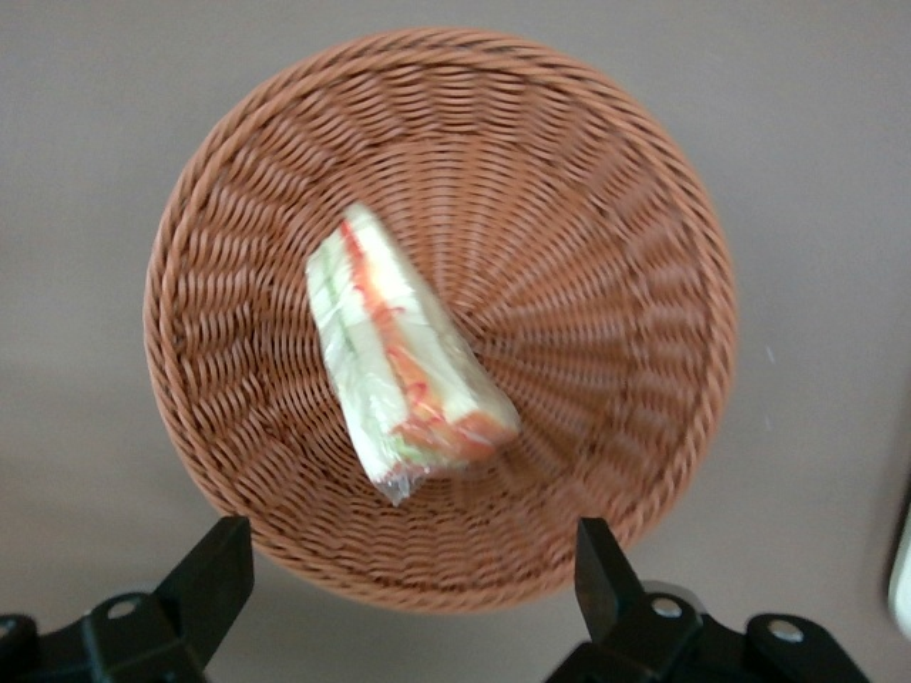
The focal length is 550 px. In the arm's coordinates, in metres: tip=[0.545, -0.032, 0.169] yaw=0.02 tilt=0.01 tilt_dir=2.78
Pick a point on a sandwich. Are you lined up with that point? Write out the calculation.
Sandwich: pixel (403, 356)
Where the gripper would land: (427, 470)
Gap right in the picture ~ -0.010 m
Gap up in the picture ~ 0.040 m
Picture right, in the arm's axes = (cos(yaw), sin(yaw)) = (cos(0.02), sin(0.02)) = (1.000, 0.020)
Picture up, in the arm's axes = (-sin(yaw), cos(yaw)) = (-0.020, 1.000)
Move = gap right * picture right + gap up * picture up = -0.010 * (1.000, 0.020) + 0.040 * (-0.020, 1.000) = (-0.011, 0.040) m
Goal = tip + move = (0.545, -0.032) + (-0.011, 0.040) = (0.534, 0.008) m
Distance to move = sqrt((-0.011)**2 + 0.040**2) = 0.041 m
Lined up (within 0.02 m)? 0.041 >= 0.02, so no
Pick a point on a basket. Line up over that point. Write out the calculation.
Basket: pixel (612, 285)
Where the gripper would land: (427, 470)
Gap right in the picture ~ 0.097 m
Gap up in the picture ~ 0.063 m
Picture right, in the arm's axes = (cos(yaw), sin(yaw)) = (cos(0.02), sin(0.02)) = (1.000, 0.020)
Picture up, in the arm's axes = (-sin(yaw), cos(yaw)) = (-0.020, 1.000)
Move = gap right * picture right + gap up * picture up = 0.097 * (1.000, 0.020) + 0.063 * (-0.020, 1.000) = (0.096, 0.065) m
Goal = tip + move = (0.545, -0.032) + (0.096, 0.065) = (0.641, 0.033) m
Distance to move = sqrt(0.096**2 + 0.065**2) = 0.116 m
Lined up before moving (within 0.02 m)? 0.116 >= 0.02, so no
